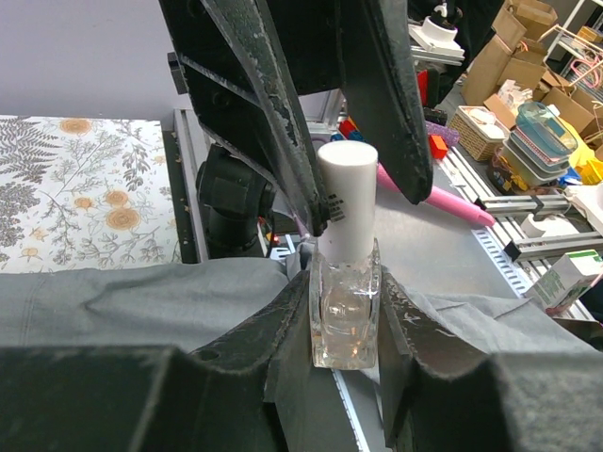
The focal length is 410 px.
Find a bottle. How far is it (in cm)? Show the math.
Pixel: (344, 270)
Edges: (314, 254), (378, 256)
Span in pixels = sqrt((378 - 314)^2 + (256 - 254)^2) = 64 px
Real span: about 1.9 cm
Depth = focal length * real span / span in pixels = 410 * 1.9 / 64 = 12.2 cm
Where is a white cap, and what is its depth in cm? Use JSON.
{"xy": [347, 157], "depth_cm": 10.0}
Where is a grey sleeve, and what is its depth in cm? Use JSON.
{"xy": [177, 303], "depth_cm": 42.6}
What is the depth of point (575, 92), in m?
3.306
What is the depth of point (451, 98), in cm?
311.5
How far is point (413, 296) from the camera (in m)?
0.483
